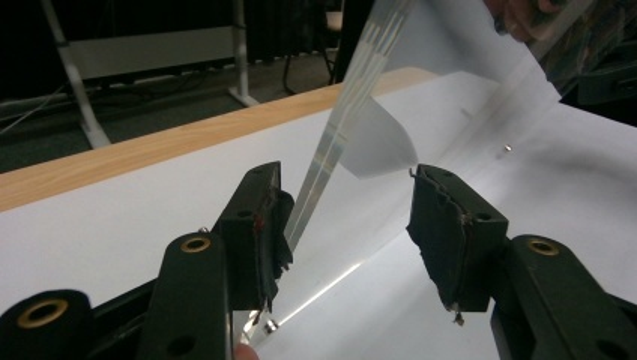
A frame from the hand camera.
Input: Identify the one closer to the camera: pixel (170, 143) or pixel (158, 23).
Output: pixel (170, 143)
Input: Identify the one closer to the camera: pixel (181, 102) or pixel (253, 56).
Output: pixel (181, 102)
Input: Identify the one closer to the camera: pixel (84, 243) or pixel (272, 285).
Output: pixel (272, 285)
